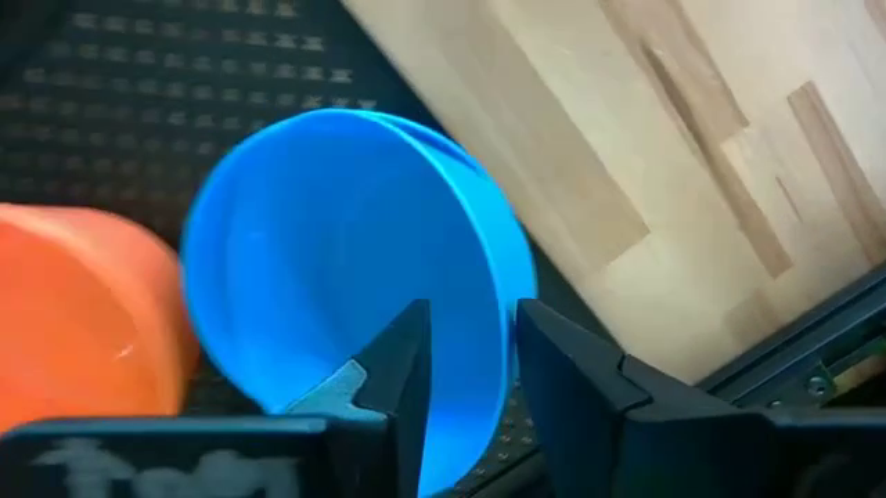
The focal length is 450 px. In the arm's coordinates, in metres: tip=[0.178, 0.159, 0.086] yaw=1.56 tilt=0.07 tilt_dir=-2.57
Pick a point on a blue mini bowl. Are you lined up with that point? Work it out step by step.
Blue mini bowl: pixel (332, 249)
Going straight down, the gripper lands at: (474, 224)
Error right in the image ~ -0.049 m
Error up in the image ~ 0.004 m
Image right, in the arm's axes = (cos(yaw), sin(yaw)) = (cos(1.56), sin(1.56)) = (0.011, 1.000)
Image up, in the arm's axes = (-sin(yaw), cos(yaw)) = (-1.000, 0.011)
Move = error right * image right + error up * image up = -0.049 * (0.011, 1.000) + 0.004 * (-1.000, 0.011) = (-0.005, -0.049) m
Target = tip + move = (0.178, 0.159) + (-0.005, -0.049) = (0.173, 0.110) m
Length of the move = sqrt((-0.005)**2 + (-0.049)**2) = 0.049 m
Lined up (within 0.02 m)? 0.049 >= 0.02, so no
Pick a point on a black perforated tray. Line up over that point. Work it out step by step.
Black perforated tray: pixel (168, 69)
Going straight down, the gripper lands at: (474, 224)
Error right in the image ~ -0.127 m
Error up in the image ~ 0.065 m
Image right, in the arm's axes = (cos(yaw), sin(yaw)) = (cos(1.56), sin(1.56)) = (0.011, 1.000)
Image up, in the arm's axes = (-sin(yaw), cos(yaw)) = (-1.000, 0.011)
Move = error right * image right + error up * image up = -0.127 * (0.011, 1.000) + 0.065 * (-1.000, 0.011) = (-0.066, -0.126) m
Target = tip + move = (0.178, 0.159) + (-0.066, -0.126) = (0.112, 0.033) m
Length of the move = sqrt((-0.066)**2 + (-0.126)**2) = 0.142 m
Lined up before the move (within 0.02 m)? 0.142 >= 0.02, so no
